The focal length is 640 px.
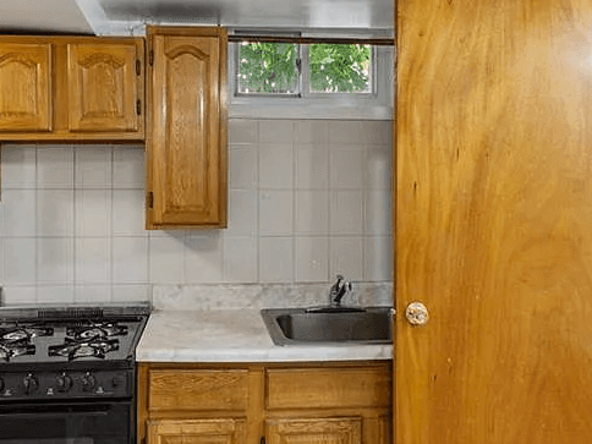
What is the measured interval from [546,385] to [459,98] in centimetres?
101

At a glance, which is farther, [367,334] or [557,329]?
[367,334]

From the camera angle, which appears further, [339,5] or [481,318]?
[339,5]

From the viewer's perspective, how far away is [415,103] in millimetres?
2166

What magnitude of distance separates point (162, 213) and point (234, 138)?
1.78ft

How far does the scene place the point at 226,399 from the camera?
229 centimetres

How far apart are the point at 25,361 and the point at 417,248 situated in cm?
139

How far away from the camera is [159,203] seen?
259 cm

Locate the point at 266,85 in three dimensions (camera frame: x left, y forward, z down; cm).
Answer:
(15, 304, -66)

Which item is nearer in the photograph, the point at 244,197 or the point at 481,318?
the point at 481,318

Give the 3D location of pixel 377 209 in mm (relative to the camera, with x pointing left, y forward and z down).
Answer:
(-374, 3026, -60)

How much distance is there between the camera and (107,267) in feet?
9.42

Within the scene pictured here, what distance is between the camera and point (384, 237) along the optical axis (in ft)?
9.96

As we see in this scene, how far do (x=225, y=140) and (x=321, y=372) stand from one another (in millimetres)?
999

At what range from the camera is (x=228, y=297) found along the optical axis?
2.94m

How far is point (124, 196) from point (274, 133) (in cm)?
74

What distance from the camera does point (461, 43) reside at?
7.11 feet

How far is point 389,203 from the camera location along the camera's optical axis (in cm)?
302

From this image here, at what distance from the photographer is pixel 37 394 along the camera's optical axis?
213 centimetres

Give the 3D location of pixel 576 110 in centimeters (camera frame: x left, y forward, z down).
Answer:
(-94, 220, -38)

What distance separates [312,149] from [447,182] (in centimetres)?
92
